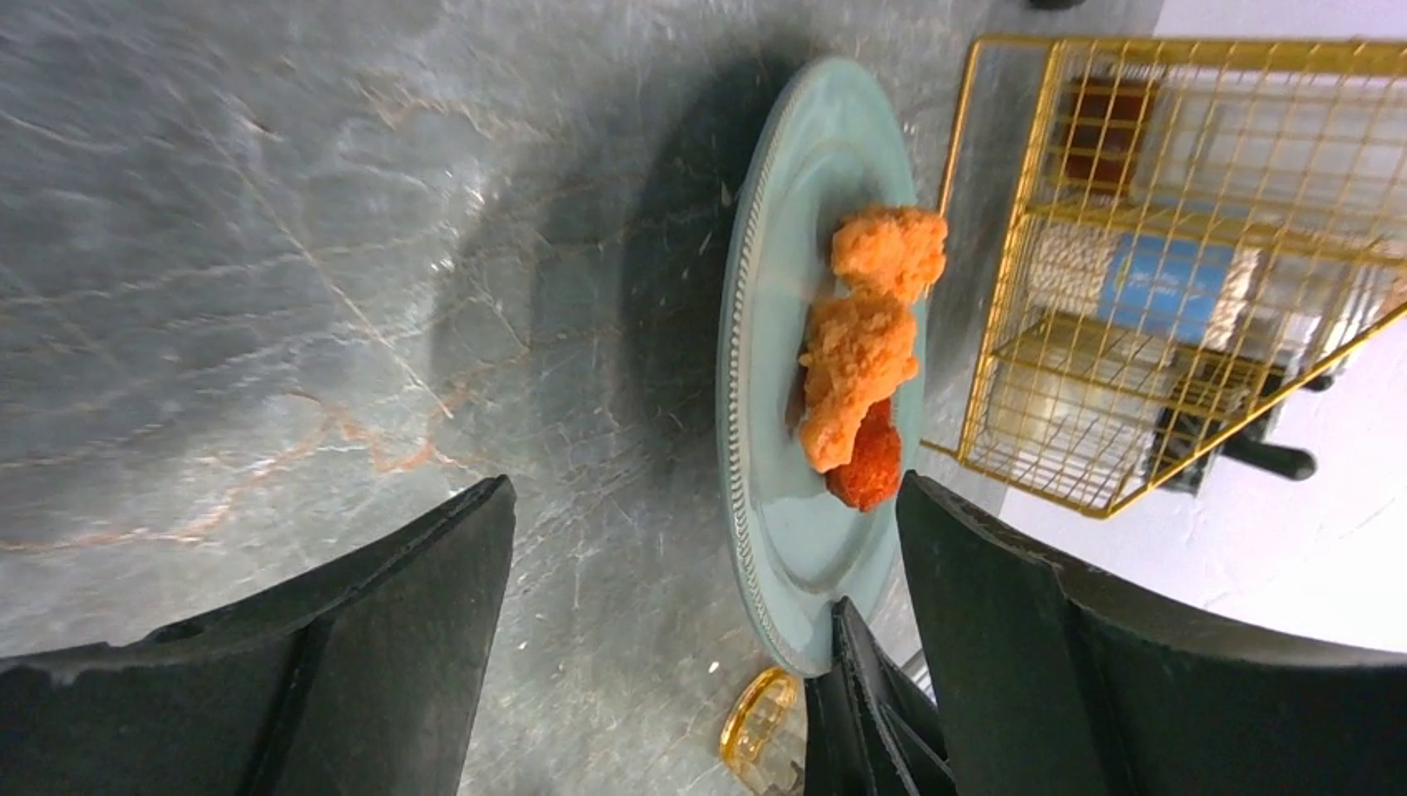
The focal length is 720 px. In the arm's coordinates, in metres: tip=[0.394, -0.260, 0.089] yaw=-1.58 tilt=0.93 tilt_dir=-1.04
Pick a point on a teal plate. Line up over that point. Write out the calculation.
Teal plate: at (813, 548)
Where the gripper would land: (491, 390)
Offset right in the picture ≈ 0.102 m
Offset up in the picture ≈ -0.089 m
Picture right, in the arm's axes = (cos(yaw), sin(yaw)) = (cos(-1.58), sin(-1.58)) = (-0.009, -1.000)
Picture up, in the arm's axes = (-sin(yaw), cos(yaw)) = (1.000, -0.009)
Move = offset right × picture right + offset up × picture up = 0.102 × (-0.009, -1.000) + (-0.089) × (1.000, -0.009) = (-0.090, -0.101) m
Goal = tip + move = (0.394, -0.260) + (-0.090, -0.101) = (0.304, -0.361) m
Length of the move = √((-0.090)² + (-0.101)²) = 0.135 m
Lined up already (within 0.02 m)? 0.135 ≥ 0.02, so no
